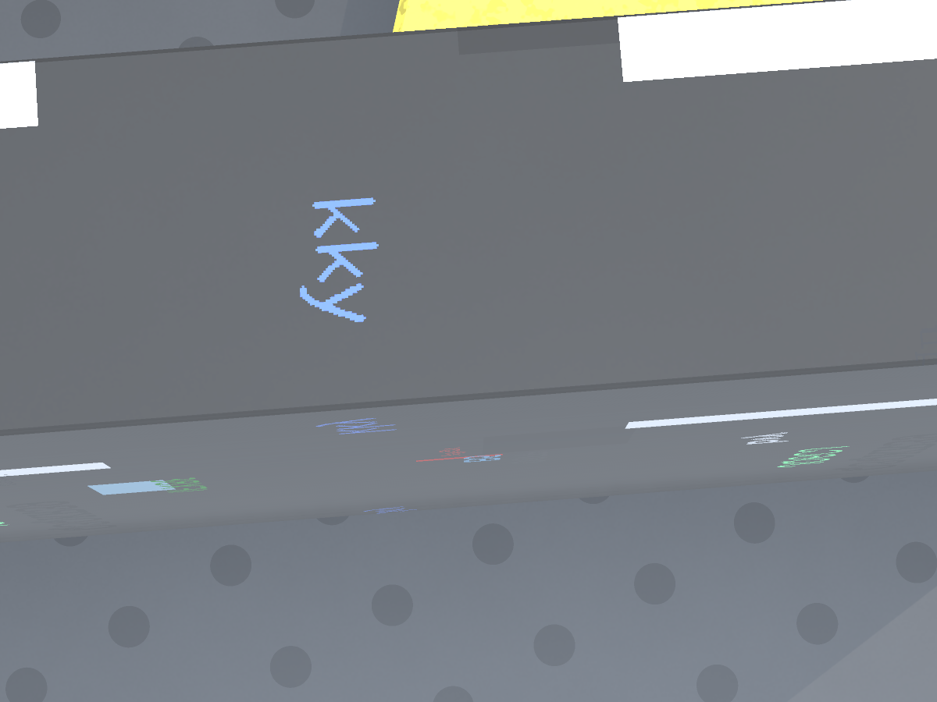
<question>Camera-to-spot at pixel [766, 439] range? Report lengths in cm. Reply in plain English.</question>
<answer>Somewhere near 43.0 cm.</answer>
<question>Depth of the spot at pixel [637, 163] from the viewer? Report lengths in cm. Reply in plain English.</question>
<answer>The camera is 34.4 cm from the spot at pixel [637, 163].</answer>
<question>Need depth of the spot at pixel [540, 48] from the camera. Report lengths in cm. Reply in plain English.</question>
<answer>Around 34.6 cm.</answer>
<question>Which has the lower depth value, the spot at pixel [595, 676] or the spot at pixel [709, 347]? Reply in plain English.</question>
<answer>The spot at pixel [709, 347] is nearer.</answer>
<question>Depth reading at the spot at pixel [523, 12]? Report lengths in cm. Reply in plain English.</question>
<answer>About 52.1 cm.</answer>
